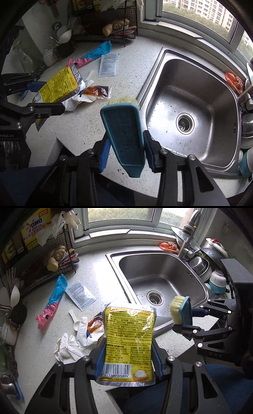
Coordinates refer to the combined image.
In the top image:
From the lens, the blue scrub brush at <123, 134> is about 97 mm away.
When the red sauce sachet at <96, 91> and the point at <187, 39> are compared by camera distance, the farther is the point at <187, 39>.
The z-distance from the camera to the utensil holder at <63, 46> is 316 mm.
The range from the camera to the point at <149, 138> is 96 mm.
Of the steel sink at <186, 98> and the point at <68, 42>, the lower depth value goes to the point at <68, 42>.
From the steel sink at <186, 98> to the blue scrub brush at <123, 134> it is 483 mm.
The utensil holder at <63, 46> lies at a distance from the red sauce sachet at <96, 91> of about 341 mm.
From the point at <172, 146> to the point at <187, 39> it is 498 mm.
